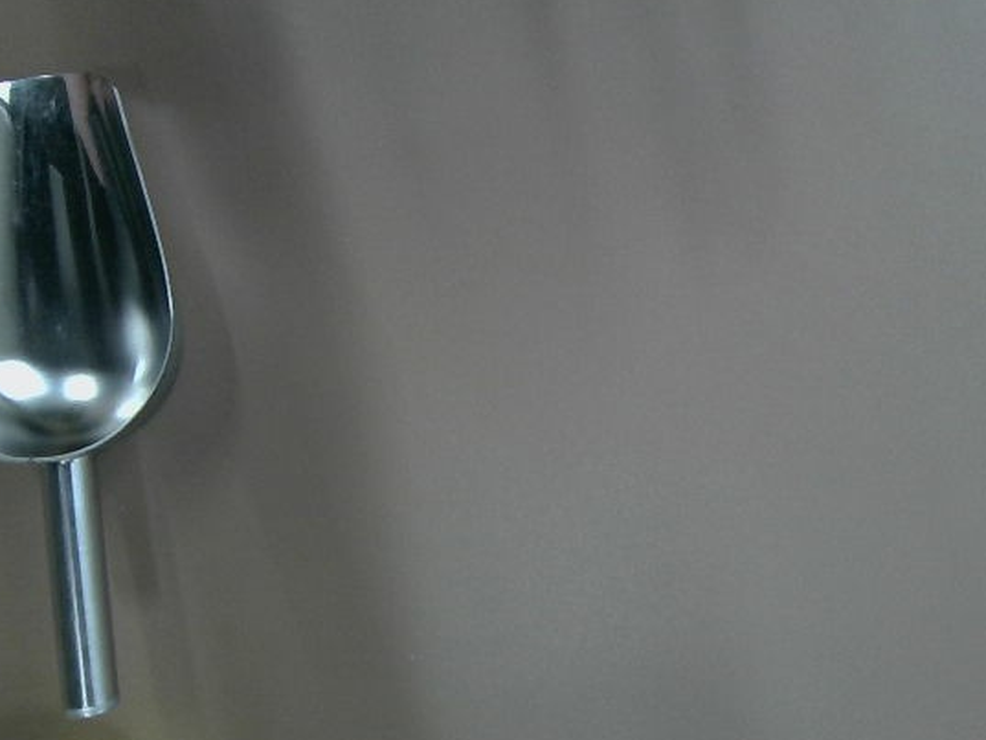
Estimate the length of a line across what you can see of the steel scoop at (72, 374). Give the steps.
Physical span ≈ 23.9 cm
Opposite edges: (72, 74), (72, 715)
Span in pixels = 715 - 74 = 641 px
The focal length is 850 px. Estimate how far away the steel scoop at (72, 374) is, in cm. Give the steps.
Depth = focal length * physical span / span in pixels = 850 * 23.9 / 641 = 31.7 cm
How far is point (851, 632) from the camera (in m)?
0.367
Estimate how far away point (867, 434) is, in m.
0.355
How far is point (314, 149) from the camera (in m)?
0.337
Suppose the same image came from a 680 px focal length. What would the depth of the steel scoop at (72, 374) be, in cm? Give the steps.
Depth = focal length * physical span / span in pixels = 680 * 23.9 / 641 = 25.4 cm
